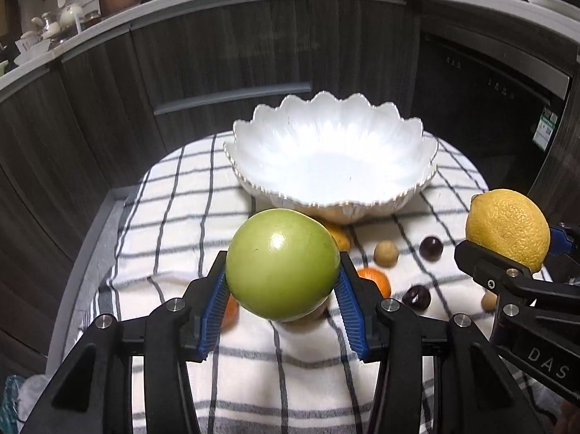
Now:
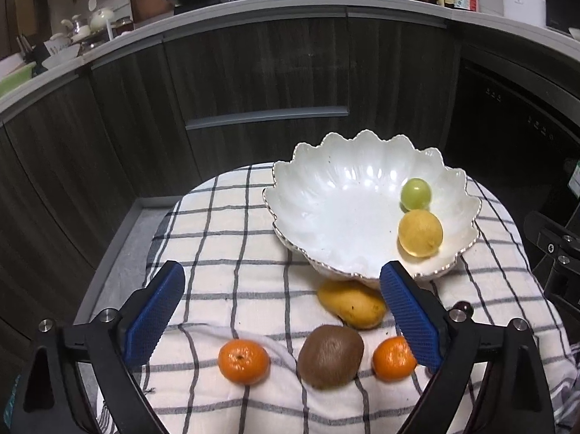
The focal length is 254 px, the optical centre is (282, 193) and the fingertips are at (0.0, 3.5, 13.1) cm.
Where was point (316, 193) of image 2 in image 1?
[278, 150]
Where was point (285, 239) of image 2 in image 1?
[244, 179]
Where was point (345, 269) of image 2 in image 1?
[303, 200]
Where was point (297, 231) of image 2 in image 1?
[259, 179]
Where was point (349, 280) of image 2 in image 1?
[310, 216]
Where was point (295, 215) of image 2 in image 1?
[258, 167]
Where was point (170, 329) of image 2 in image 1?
[140, 282]
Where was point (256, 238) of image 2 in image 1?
[221, 194]
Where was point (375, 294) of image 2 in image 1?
[334, 228]
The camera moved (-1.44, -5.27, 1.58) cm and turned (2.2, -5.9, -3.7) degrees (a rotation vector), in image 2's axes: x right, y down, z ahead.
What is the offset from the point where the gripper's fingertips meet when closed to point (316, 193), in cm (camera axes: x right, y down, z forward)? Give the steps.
Match in image 1: (278, 150)
Lens distortion: small
Corrected for the turn = (278, 150) rotated by (-2.2, 5.9, 3.7) degrees = (307, 160)
Parallax in y = 160 - 193 = -33 px
Pixels from centre = 160 - 193 = -33 px
Depth = (focal length * move down - pixels from centre * move ahead) / parallax = (254 * (-5.27) - (-33) * 1.58) / (-33) = (-1338.58 - (-52.14)) / (-33) = -1286.44 / (-33) = 39.0 cm
Right of the camera = (x - centre x) * depth / focal length = (316 - 282) * 39.0 / 254 = 5.2 cm
Down from the camera = (y - centre y) * depth / focal length = (193 - 193) * 39.0 / 254 = 0.0 cm
From the fingertips = (right, down, depth) - fingertips = (5.2, 0.0, 39.0) - (0.0, 3.5, 13.1) = (5.2, -3.5, 25.9) cm
Would closing now pinch that exact spot? no
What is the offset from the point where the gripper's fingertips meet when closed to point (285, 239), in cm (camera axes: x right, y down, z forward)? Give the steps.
Match in image 1: (244, 179)
Lens distortion: small
Corrected for the turn = (244, 179) rotated by (-2.2, 5.9, 3.7) degrees = (271, 187)
Parallax in y = 187 - 239 = -52 px
Pixels from centre = 187 - 193 = -6 px
Depth = (focal length * move down - pixels from centre * move ahead) / parallax = (254 * (-5.27) - (-6) * 1.58) / (-52) = (-1338.58 - (-9.48)) / (-52) = -1329.1 / (-52) = 25.6 cm
Right of the camera = (x - centre x) * depth / focal length = (285 - 282) * 25.6 / 254 = 0.3 cm
Down from the camera = (y - centre y) * depth / focal length = (239 - 193) * 25.6 / 254 = 4.6 cm
From the fingertips = (right, down, depth) - fingertips = (0.3, 4.6, 25.6) - (0.0, 3.5, 13.1) = (0.3, 1.1, 12.5) cm
Would closing now pinch that exact spot? no
